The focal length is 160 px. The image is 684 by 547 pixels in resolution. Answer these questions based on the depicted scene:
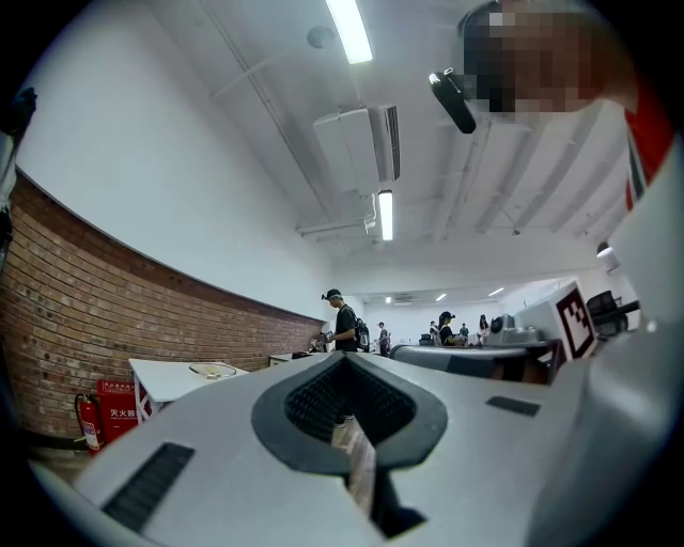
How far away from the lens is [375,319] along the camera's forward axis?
5065 millimetres

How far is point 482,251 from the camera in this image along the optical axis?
363.8 cm

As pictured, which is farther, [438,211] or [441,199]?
[438,211]

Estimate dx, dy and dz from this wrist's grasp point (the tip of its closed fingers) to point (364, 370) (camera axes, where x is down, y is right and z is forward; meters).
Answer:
(0.002, 0.005, -0.025)

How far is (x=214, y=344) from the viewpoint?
4.278 ft

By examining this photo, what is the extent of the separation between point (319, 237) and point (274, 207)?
152.1 cm

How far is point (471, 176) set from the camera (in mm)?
2098

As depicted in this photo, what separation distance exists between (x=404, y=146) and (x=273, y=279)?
2.740 m

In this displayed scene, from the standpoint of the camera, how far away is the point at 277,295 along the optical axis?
7.247ft

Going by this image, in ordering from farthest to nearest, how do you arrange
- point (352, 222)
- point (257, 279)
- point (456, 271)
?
point (456, 271), point (352, 222), point (257, 279)

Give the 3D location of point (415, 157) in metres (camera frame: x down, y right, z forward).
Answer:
(-1.848, 1.146, 2.116)

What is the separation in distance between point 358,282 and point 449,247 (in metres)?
2.681

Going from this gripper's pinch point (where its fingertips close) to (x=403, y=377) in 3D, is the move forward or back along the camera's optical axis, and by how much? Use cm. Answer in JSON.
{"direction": "back", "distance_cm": 4.3}

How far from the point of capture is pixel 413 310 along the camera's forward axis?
16.046 feet

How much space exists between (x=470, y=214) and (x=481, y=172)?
1234 mm

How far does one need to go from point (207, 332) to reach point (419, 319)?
517.3 centimetres

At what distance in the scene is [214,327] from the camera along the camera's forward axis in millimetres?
1341

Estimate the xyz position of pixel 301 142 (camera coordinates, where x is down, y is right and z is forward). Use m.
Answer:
(-1.833, -0.567, 1.857)

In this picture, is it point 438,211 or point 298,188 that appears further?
point 438,211

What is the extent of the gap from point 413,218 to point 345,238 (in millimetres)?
1645

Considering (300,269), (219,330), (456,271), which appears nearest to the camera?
(219,330)

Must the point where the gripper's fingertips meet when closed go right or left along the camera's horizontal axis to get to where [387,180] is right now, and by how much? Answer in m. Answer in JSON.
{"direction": "right", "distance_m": 0.572}

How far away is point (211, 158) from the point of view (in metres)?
1.142

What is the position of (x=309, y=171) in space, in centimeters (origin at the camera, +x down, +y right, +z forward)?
(-159.1, -51.5, 223.7)

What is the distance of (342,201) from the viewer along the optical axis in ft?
9.646

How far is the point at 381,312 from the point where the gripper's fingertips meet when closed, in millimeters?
5293

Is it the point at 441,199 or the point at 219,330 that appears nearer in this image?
the point at 219,330
